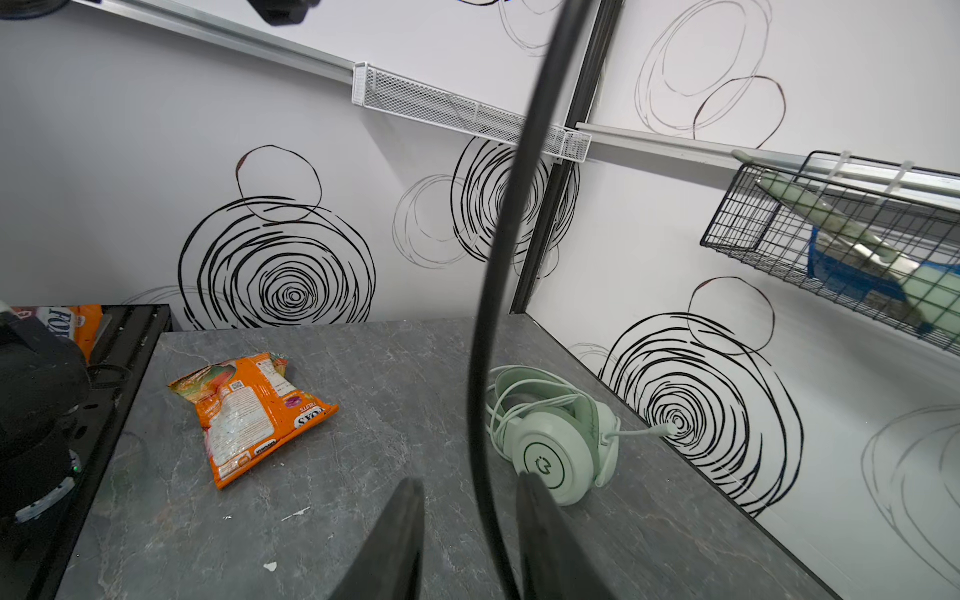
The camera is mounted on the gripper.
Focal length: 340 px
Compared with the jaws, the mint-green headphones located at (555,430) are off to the right.
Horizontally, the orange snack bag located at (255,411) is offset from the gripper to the left.
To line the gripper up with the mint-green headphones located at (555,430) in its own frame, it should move 10.1 cm to the right and 21.0 cm down.
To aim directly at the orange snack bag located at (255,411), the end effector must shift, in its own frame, down.
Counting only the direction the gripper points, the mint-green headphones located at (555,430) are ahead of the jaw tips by 21.5 cm.
